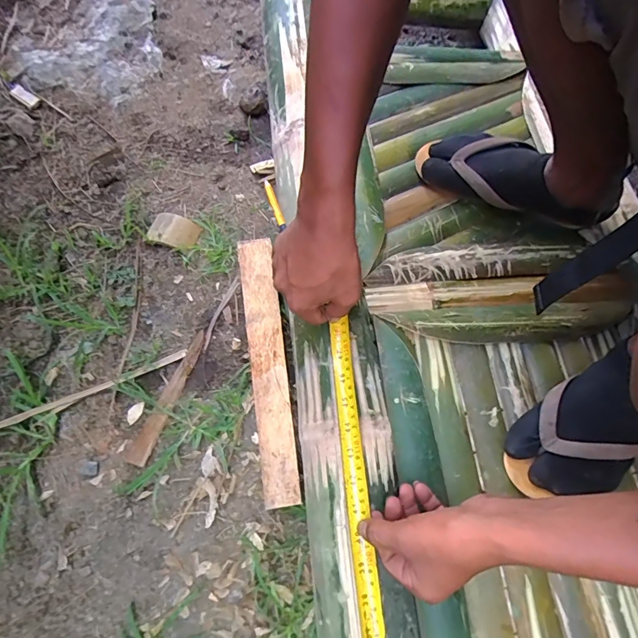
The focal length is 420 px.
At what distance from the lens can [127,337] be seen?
1.901 feet

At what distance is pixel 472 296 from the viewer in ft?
1.708

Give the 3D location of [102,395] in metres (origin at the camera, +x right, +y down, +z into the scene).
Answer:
(-0.280, 0.099, 0.540)

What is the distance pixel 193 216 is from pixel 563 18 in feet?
1.707

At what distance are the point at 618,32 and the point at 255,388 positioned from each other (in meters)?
0.449

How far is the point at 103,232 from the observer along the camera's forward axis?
0.621 metres

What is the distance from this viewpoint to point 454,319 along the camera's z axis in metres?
0.500

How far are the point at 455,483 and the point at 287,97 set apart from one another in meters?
0.550

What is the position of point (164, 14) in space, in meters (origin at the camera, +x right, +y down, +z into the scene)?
(-0.297, -0.587, 0.807)

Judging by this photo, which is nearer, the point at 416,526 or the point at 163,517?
the point at 416,526

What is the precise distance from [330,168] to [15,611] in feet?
1.885

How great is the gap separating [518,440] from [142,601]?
453 millimetres

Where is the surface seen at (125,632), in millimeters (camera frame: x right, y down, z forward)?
(-213, 345, 460)

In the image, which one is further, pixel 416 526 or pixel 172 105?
pixel 172 105

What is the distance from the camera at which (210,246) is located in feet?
2.054

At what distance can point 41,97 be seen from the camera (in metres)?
0.700

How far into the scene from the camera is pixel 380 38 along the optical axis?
29.1 cm

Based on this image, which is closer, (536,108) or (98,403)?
(98,403)

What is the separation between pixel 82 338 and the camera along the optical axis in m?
0.562

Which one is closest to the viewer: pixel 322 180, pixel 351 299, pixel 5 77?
pixel 322 180

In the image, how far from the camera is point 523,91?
67.1cm

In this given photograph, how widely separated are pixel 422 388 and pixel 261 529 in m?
0.253

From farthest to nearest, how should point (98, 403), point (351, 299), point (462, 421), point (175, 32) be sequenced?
1. point (175, 32)
2. point (98, 403)
3. point (462, 421)
4. point (351, 299)
